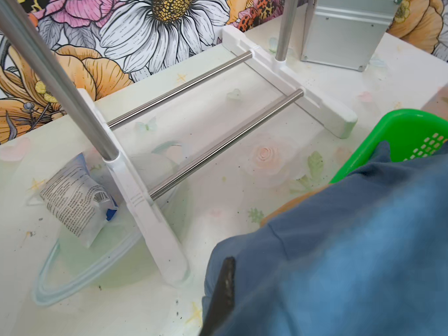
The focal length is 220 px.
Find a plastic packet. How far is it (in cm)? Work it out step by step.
Location: (78, 200)
Edges: (57, 172), (105, 223)
Span in the image = sqrt((105 - 57)**2 + (223 - 172)**2) = 70 px
True span ~ 11.0 cm
Depth = focal length * true span / span in the image = 220 * 11.0 / 70 = 34.6 cm
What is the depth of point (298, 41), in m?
0.627
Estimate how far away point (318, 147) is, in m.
0.429
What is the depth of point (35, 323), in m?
0.271
